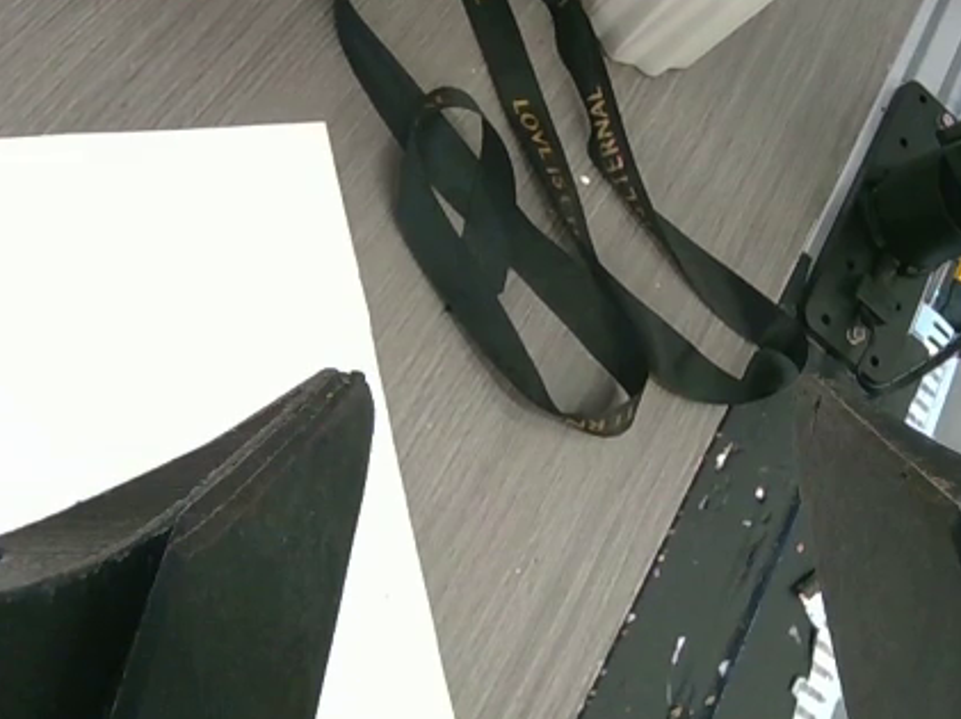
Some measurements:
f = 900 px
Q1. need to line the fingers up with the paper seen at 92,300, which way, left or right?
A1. left

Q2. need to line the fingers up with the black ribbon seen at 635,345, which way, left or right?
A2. right

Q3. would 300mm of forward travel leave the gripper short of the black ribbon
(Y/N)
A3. N

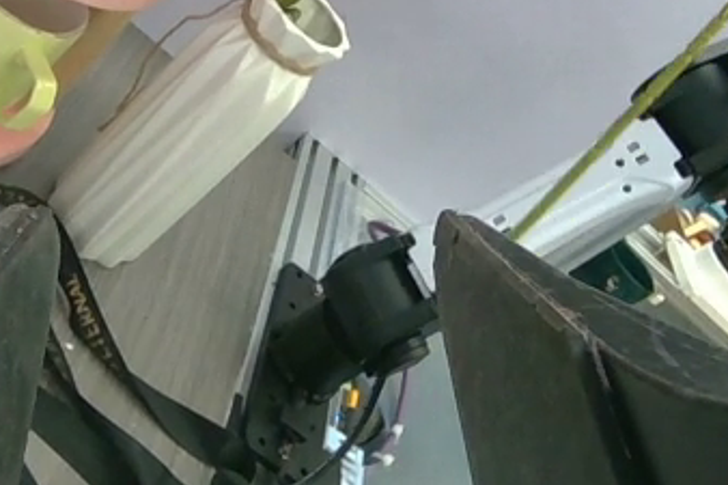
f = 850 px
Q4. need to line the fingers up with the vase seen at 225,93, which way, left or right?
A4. left

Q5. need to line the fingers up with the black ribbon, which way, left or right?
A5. left

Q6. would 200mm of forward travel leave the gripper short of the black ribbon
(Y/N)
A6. N

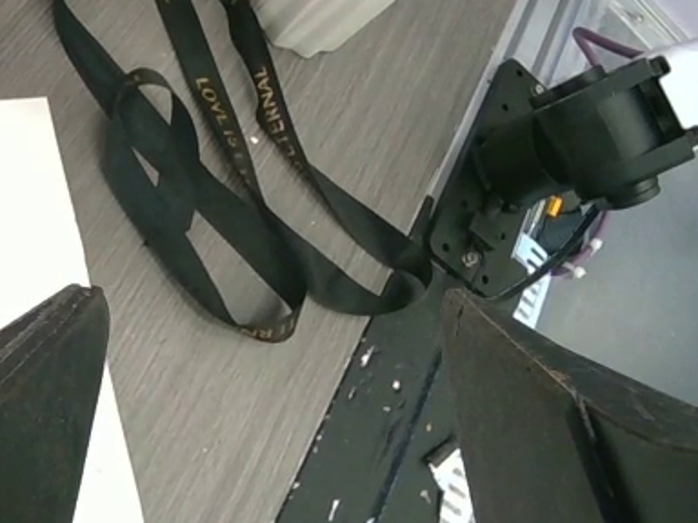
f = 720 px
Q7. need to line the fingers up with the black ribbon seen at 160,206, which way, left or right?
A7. left

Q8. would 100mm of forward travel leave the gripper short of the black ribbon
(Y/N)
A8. Y

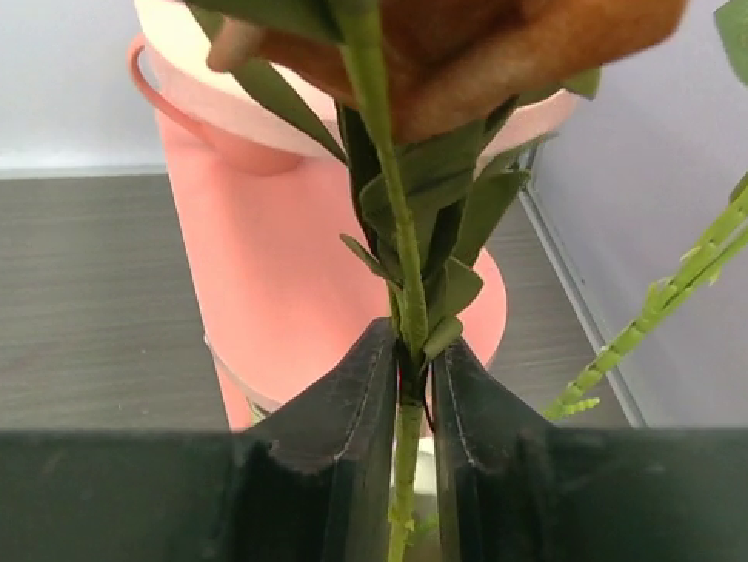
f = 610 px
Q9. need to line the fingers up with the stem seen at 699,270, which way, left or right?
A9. right

